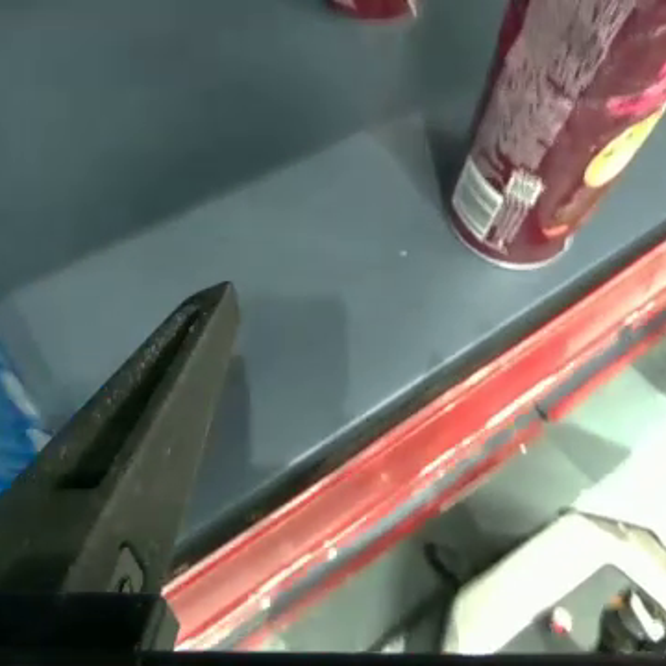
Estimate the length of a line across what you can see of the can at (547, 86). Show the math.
True span ≈ 5.9 cm
Endpoints: (497, 52), (637, 148)
Span in pixels = sqrt((637 - 497)^2 + (148 - 52)^2) = 170 px
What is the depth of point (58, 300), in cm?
24.7
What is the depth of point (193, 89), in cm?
29.6
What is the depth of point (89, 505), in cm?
7.5
